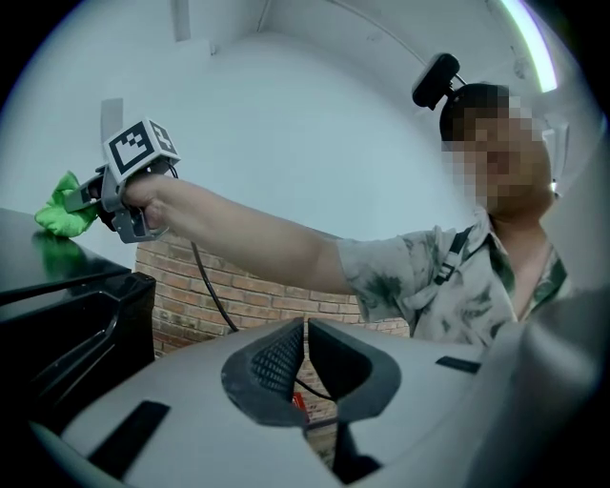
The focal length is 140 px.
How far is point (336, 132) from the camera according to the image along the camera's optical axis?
0.632 meters

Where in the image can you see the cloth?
(62, 210)

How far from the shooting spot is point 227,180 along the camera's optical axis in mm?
451

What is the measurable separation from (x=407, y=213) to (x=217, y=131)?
3.613 ft

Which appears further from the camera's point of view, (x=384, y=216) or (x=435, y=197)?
(x=435, y=197)

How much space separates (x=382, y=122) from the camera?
79.6 centimetres

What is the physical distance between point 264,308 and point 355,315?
52.2 centimetres

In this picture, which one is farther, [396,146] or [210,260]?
[396,146]

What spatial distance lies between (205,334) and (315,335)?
71.6 centimetres

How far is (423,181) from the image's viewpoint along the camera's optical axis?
923 mm

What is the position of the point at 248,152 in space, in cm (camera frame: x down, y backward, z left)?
(-35.8, -47.8, 21.8)

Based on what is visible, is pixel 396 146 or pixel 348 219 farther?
pixel 396 146

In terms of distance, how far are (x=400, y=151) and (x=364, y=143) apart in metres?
0.399

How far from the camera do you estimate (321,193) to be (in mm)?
580

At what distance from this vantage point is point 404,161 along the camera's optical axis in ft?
2.749

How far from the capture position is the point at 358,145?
0.680 m

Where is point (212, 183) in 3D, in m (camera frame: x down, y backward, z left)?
(-0.218, -0.431, 0.325)

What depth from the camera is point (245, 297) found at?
595 mm
